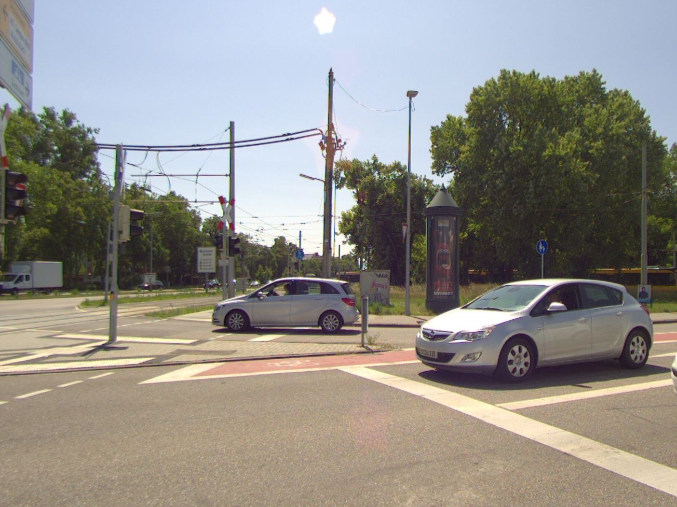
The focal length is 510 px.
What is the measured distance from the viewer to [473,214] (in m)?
42.2

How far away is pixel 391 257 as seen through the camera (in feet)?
166

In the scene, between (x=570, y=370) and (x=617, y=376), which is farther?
(x=570, y=370)

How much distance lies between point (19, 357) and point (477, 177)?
120 ft

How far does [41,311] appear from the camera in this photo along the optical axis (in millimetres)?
21741

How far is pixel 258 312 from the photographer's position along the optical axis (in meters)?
14.7

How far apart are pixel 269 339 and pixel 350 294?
10.7ft

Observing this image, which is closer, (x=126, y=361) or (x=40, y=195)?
(x=126, y=361)

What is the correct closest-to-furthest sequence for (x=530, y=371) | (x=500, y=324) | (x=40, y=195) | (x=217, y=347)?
(x=500, y=324), (x=530, y=371), (x=217, y=347), (x=40, y=195)

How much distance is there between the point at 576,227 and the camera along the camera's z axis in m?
39.6

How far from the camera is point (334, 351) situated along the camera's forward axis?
10.3 meters

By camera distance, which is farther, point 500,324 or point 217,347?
point 217,347

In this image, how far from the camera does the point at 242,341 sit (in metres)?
11.5

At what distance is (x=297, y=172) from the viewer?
24153mm

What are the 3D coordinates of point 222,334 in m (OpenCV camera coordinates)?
(-2.90, 1.97, 13.02)

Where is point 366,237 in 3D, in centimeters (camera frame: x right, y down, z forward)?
(292, -155, 5200)

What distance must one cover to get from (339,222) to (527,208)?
69.0 ft

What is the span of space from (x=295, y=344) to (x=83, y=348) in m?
4.17

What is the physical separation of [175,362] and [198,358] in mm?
495

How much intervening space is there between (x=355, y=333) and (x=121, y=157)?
23.5ft

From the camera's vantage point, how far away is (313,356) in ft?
30.9

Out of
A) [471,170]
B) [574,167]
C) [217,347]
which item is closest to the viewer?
[217,347]

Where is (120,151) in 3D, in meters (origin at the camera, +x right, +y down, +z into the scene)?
(-5.25, -2.36, 12.82)
